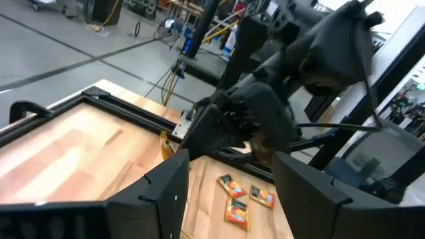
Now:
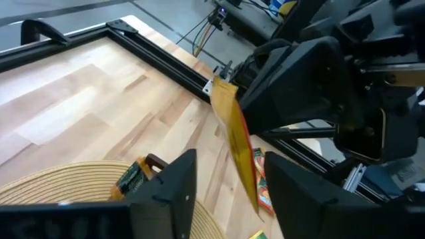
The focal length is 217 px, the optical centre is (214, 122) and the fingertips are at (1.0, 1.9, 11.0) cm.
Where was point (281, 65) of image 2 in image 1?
[198, 120]
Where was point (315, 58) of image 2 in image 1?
[211, 115]
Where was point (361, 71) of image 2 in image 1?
[234, 119]
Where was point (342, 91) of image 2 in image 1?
[228, 129]
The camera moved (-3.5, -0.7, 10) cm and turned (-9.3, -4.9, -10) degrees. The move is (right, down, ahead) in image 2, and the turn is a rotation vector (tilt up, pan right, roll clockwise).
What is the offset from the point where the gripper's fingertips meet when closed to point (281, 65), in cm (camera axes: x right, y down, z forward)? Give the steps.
Same point in image 1: (198, 120)
Lens distortion: small
Without the rotation = (198, 120) rotated by (9.3, 4.9, 10) degrees = (220, 83)
Parallax in x = 220 − 281 = -61 px
Pixels from centre = 220 − 214 = 6 px
Depth = (focal length × move right − pixels from centre × move ahead) / parallax = (217 × (-3.5) − 6 × 10) / (-61) = (-759.5 − 60) / (-61) = -819.5 / (-61) = 13.4 cm
Right of the camera = (x − centre x) × depth / focal length = (281 − 214) × 13.4 / 217 = 4.1 cm
Down from the camera = (y − centre y) × depth / focal length = (65 − 122) × 13.4 / 217 = -3.5 cm
Offset = (right, down, depth) − fingertips = (4.1, -3.5, 13.4) − (1.0, 1.9, 11.0) = (3.1, -5.4, 2.4) cm
Would closing now pinch that exact spot? no
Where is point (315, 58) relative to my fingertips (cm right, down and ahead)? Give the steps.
Same point in image 1: (211, 115)
Lens distortion: small
Without the rotation = (211, 115) rotated by (9.3, 4.9, 10) degrees = (234, 81)
Parallax in x = 234 − 315 = -81 px
Pixels from centre = 234 − 214 = 20 px
Depth = (focal length × move right − pixels from centre × move ahead) / parallax = (217 × (-3.5) − 20 × 10) / (-81) = (-759.5 − 200) / (-81) = -959.5 / (-81) = 11.8 cm
Right of the camera = (x − centre x) × depth / focal length = (315 − 214) × 11.8 / 217 = 5.5 cm
Down from the camera = (y − centre y) × depth / focal length = (58 − 122) × 11.8 / 217 = -3.5 cm
Offset = (right, down, depth) − fingertips = (5.5, -3.5, 11.8) − (1.0, 1.9, 11.0) = (4.5, -5.4, 0.8) cm
Would closing now pinch that exact spot? no
